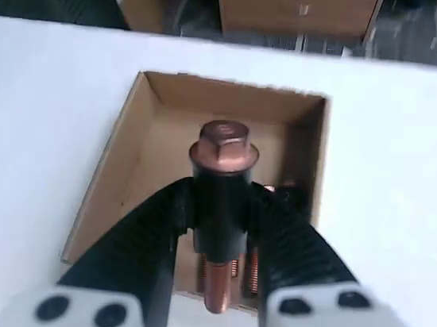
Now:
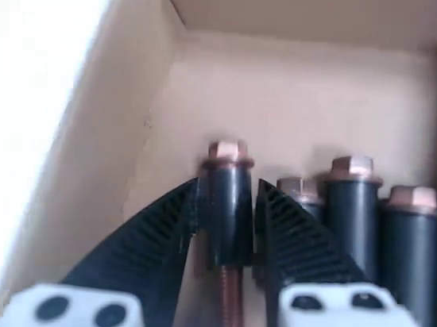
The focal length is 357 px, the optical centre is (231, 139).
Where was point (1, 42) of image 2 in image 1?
[43, 103]
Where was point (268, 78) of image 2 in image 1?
hidden
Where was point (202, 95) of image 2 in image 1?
[171, 141]
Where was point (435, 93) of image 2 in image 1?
[294, 145]
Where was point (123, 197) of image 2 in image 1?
[123, 197]
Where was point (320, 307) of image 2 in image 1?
on the gripper
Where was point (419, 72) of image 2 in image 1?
[287, 134]
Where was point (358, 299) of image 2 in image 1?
on the gripper
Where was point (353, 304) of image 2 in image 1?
on the gripper
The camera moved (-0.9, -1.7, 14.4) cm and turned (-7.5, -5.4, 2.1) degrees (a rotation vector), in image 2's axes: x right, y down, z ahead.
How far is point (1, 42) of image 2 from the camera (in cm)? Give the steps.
In image 1: (43, 103)
Lens distortion: small
With the camera's turn undone = (43, 103) rotated by (7.5, 5.4, -2.1) degrees = (79, 64)
Disparity in x = 79 - 1 = 78 px
Pixels from centre = 79 - 231 = -152 px
Depth = (focal length * move right - pixels from centre * move ahead) / disparity = (357 * (-0.9) - (-152) * 14.4) / 78 = (-321.3 - (-2188.8)) / 78 = 1867.5 / 78 = 23.9 cm
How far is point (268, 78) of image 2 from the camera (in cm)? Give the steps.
In image 1: hidden, so can't triangulate
Estimated depth ~ 18.5 cm
